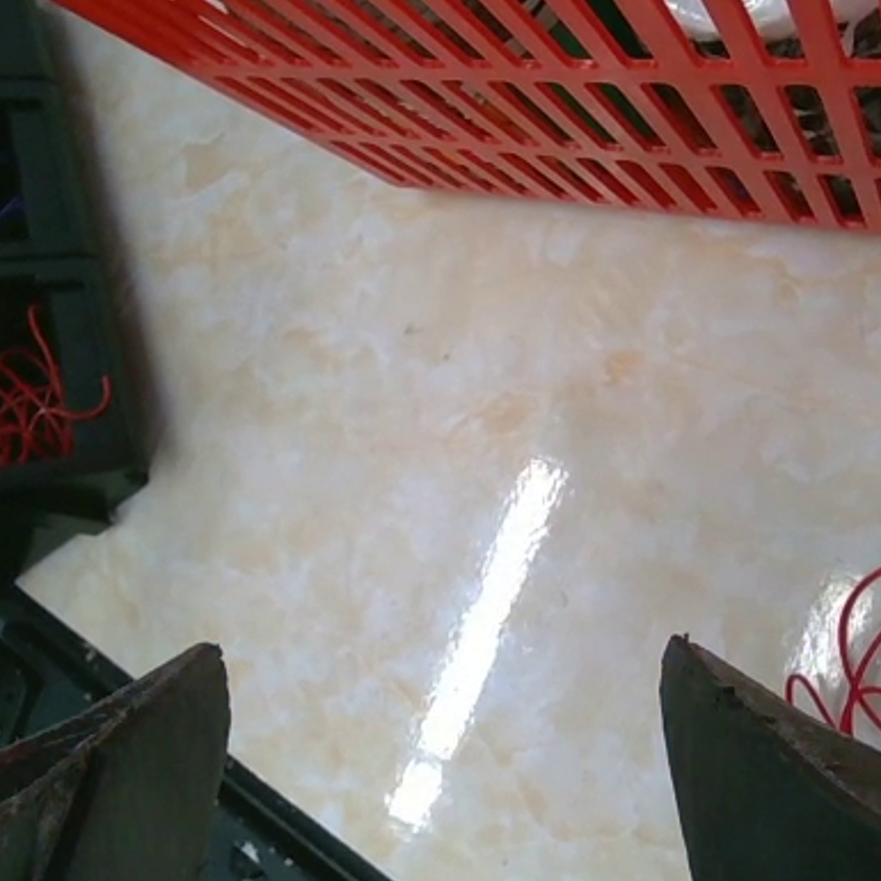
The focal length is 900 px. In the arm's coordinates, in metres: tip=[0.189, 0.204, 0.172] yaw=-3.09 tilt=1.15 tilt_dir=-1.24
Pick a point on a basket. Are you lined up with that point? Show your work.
Basket: pixel (548, 90)
Where the gripper would land, going straight down: (714, 690)
Gap right in the image: about -0.005 m
Gap up in the image: about 0.144 m
Image right, in the arm's axes = (cos(yaw), sin(yaw)) = (cos(-3.09), sin(-3.09)) = (-0.999, -0.052)
Image up, in the arm's axes = (-sin(yaw), cos(yaw)) = (0.052, -0.999)
Move = gap right * image right + gap up * image up = -0.005 * (-0.999, -0.052) + 0.144 * (0.052, -0.999) = (0.012, -0.144) m
New position = tip + move = (0.189, 0.204) + (0.012, -0.144) = (0.201, 0.060) m
Length of the move = sqrt(0.012^2 + (-0.144)^2) = 0.144 m
Lined up (within 0.02 m)? 0.144 >= 0.02, so no
